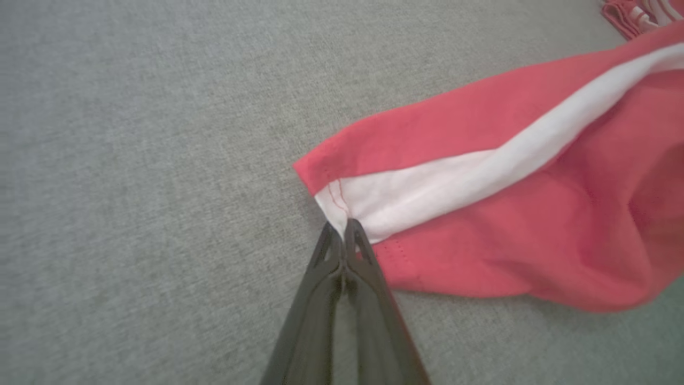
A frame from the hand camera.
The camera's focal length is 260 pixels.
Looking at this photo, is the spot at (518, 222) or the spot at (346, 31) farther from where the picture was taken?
The spot at (346, 31).

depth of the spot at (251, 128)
117 millimeters.

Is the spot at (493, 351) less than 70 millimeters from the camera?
No.

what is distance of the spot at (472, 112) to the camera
117 millimeters.

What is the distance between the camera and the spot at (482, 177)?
102 millimeters.

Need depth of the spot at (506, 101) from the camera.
115 millimeters.

